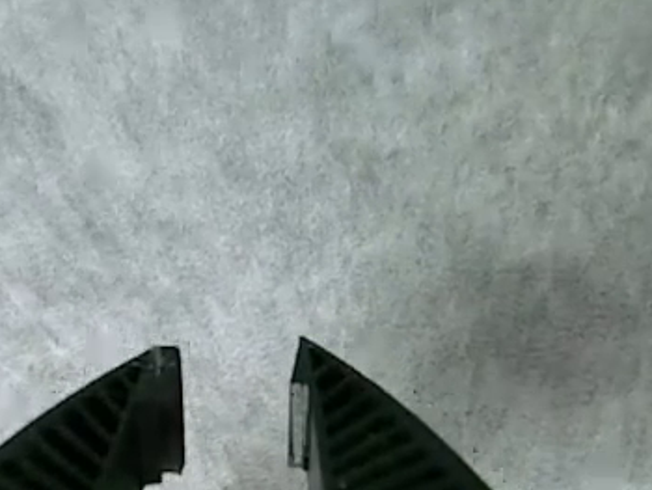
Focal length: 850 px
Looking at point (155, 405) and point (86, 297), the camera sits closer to point (155, 405).
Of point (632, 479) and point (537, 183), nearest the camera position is point (537, 183).
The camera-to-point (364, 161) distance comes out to 205 millimeters.
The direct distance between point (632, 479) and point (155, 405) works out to 176 millimeters.
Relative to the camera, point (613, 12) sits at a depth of 197 millimeters.
